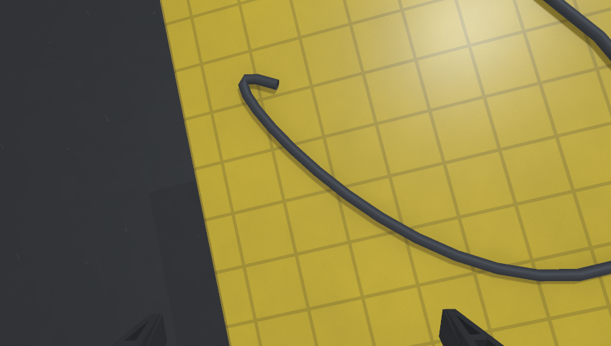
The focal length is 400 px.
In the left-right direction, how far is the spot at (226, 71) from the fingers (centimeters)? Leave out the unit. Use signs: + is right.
-4.9
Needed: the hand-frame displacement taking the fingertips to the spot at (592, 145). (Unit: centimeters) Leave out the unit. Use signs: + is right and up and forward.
17.4, 2.4, 12.2
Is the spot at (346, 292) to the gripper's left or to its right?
right
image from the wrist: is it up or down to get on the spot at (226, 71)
up
